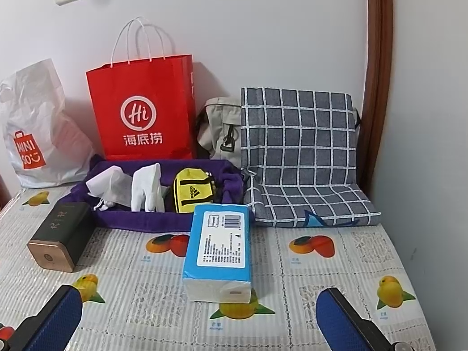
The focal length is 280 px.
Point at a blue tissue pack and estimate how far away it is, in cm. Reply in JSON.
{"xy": [217, 263], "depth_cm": 35.8}
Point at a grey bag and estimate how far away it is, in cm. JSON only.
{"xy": [220, 125], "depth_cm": 61.6}
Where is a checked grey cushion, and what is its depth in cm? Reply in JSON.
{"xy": [299, 137], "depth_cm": 54.5}
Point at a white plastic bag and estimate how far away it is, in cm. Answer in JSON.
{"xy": [48, 150], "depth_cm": 56.6}
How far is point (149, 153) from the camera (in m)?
0.650
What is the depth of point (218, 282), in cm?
34.3
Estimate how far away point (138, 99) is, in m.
0.571
